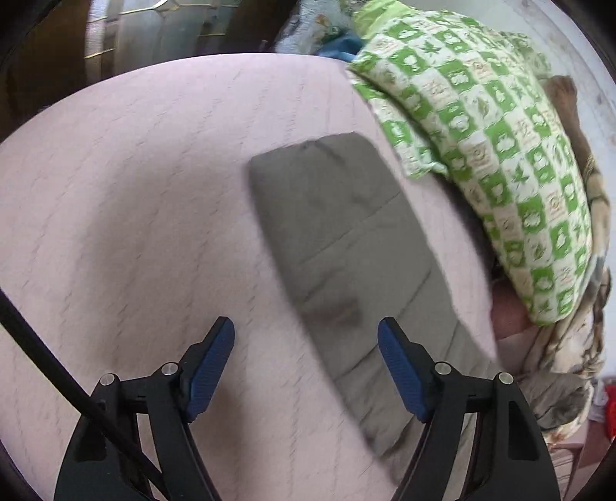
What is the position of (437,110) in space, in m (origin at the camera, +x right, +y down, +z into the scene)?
(0.167, -0.188, 0.224)

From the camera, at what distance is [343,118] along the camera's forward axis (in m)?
0.181

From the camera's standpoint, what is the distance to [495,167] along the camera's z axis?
0.207 m

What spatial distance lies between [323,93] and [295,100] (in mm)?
41

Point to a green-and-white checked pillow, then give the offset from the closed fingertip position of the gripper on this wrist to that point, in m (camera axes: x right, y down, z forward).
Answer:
(481, 127), offset (0.208, -0.189, 0.061)

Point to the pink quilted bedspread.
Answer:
(135, 193)

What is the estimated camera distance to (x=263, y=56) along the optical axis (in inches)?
6.47

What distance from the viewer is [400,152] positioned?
0.208 meters

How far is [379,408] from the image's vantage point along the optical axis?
0.114 meters

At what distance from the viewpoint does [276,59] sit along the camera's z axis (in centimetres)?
17.0

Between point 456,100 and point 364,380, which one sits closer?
point 364,380

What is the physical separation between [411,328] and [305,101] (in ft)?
0.633

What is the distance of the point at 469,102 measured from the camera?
0.185 m

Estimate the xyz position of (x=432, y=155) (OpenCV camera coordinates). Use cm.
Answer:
(15.6, -12.7, 24.5)

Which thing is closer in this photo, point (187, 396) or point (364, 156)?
point (187, 396)

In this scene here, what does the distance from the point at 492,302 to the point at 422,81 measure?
0.308 m

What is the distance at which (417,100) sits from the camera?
234 mm

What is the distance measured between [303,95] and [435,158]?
185 mm
